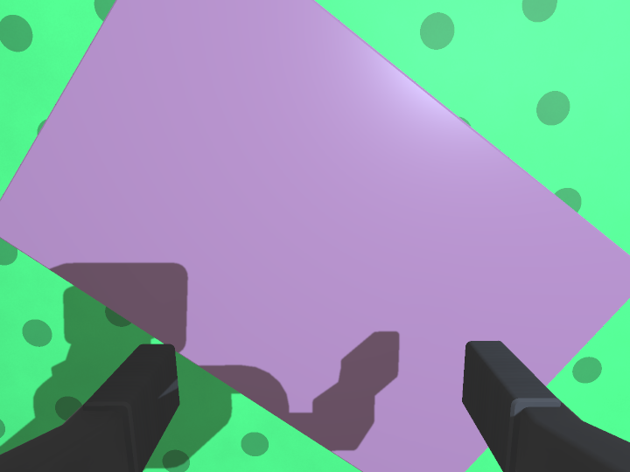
What is the distance between the camera and the box at (305,225)? Answer: 13.2 centimetres.
What's the z-distance of the surface at (559,93) from the camera? Answer: 21.5 centimetres.
Answer this for the image: the surface at (211,322) closer to the camera than the surface at (591,417)? Answer: Yes.
